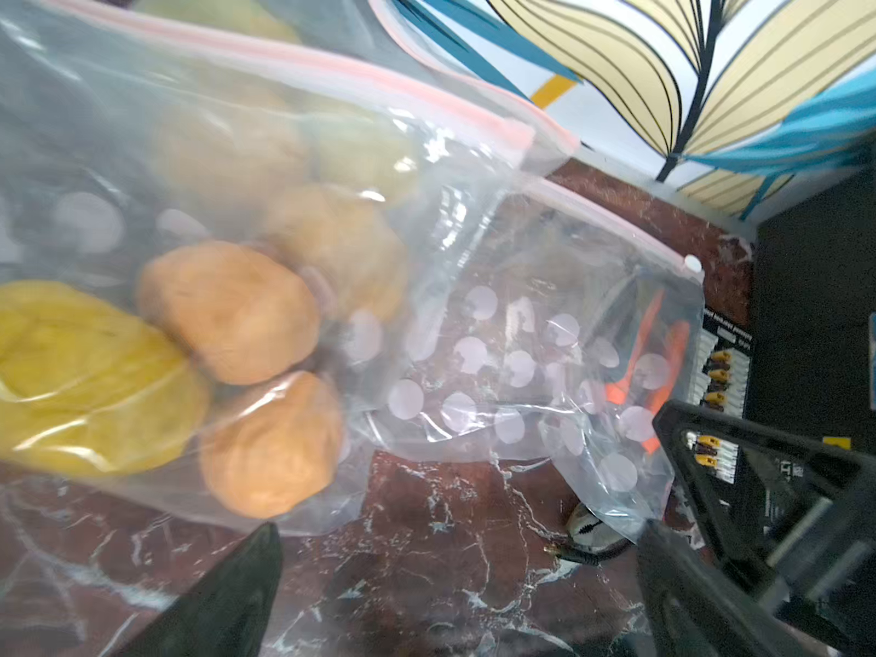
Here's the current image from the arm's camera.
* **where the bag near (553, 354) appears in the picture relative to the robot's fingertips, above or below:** above
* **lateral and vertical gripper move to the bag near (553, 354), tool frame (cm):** right 7.5, then down 6.1
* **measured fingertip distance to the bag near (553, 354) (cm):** 21.1
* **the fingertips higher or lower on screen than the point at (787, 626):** higher
